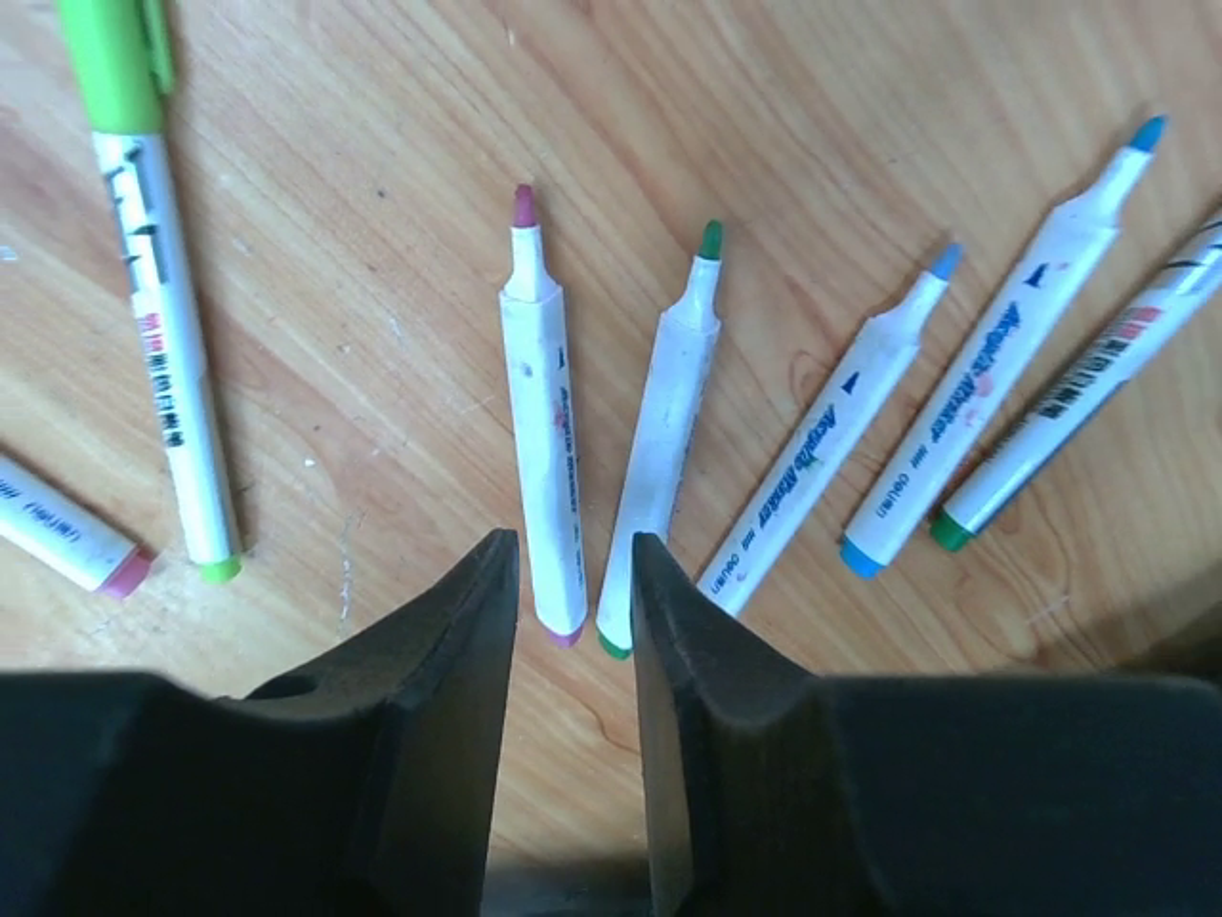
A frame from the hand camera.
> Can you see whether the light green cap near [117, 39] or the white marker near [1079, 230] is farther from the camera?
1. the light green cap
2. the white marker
2
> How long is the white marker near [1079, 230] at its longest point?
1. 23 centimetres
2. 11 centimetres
2
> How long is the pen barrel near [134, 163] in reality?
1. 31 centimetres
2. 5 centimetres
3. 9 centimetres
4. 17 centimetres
3
